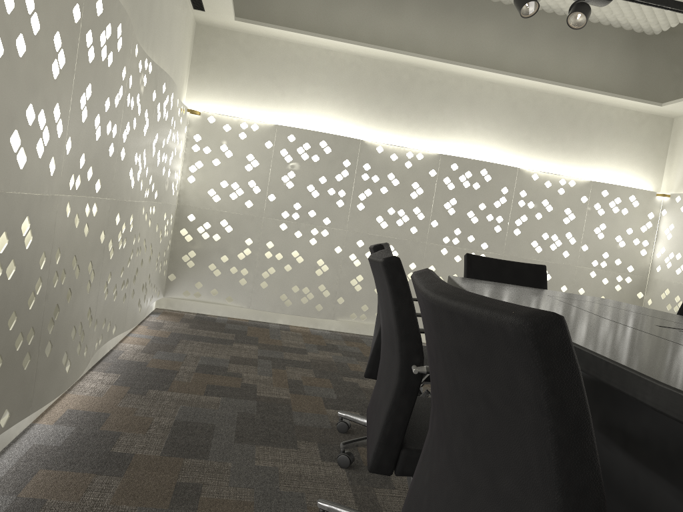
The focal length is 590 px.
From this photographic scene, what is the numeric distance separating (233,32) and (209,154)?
89 centimetres

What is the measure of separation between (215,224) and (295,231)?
56cm

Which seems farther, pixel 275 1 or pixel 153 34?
pixel 275 1

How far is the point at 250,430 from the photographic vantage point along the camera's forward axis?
2174mm

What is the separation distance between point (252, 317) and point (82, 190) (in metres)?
2.45

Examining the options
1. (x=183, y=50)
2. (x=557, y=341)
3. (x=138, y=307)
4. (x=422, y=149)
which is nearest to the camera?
(x=557, y=341)

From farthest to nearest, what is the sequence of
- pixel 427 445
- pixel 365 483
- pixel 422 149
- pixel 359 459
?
pixel 422 149
pixel 359 459
pixel 365 483
pixel 427 445

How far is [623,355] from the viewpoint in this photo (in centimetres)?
101

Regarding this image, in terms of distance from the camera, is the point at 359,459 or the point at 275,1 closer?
the point at 359,459

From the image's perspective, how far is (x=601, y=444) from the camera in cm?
145

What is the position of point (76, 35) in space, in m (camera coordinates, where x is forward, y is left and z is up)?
(1.65, 0.74, 0.62)

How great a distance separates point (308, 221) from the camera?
421 cm

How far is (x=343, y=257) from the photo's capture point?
4.23m

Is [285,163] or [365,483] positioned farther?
[285,163]

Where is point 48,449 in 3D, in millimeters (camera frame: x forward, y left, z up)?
(1765, 875, -578)

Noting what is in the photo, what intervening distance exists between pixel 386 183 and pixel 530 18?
168 cm

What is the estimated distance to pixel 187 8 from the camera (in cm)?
368

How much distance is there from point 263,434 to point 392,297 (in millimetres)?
1188

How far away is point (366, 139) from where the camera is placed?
4335 mm

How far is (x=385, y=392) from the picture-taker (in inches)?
50.0

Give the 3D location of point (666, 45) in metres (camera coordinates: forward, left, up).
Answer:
(4.59, -2.52, 1.63)

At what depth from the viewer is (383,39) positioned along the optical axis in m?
4.30

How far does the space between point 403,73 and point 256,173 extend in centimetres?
131
